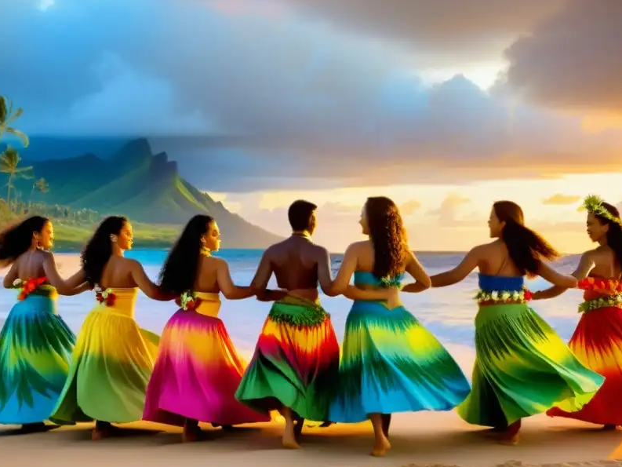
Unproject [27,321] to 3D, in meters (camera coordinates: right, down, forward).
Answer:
(-2.37, 0.74, 7.46)

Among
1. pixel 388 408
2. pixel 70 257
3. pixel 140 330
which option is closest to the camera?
pixel 388 408

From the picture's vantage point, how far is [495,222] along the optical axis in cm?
682

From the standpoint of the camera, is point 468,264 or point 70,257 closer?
point 468,264

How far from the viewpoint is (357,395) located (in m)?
6.43

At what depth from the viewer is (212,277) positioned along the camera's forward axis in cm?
697

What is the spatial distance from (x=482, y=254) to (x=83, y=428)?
3690 mm

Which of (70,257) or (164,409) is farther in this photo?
(70,257)

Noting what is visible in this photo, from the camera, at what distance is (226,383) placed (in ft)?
22.7

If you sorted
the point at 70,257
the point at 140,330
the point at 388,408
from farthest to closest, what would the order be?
the point at 70,257, the point at 140,330, the point at 388,408

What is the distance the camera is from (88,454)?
6.54 m

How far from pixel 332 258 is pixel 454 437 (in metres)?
29.2

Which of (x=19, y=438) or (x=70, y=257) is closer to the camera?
(x=19, y=438)

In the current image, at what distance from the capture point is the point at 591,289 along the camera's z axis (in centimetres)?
736

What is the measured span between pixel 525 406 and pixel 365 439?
4.55 feet

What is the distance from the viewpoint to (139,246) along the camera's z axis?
3162 inches

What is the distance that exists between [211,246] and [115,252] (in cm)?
84

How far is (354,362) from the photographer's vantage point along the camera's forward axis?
6491 millimetres

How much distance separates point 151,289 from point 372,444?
2111mm

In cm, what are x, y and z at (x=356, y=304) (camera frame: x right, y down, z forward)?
(34, 53, 665)

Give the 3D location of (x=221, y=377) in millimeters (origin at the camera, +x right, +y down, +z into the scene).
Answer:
(-700, 1125, 6930)

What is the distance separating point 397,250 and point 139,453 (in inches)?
95.2

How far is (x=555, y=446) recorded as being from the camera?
675cm
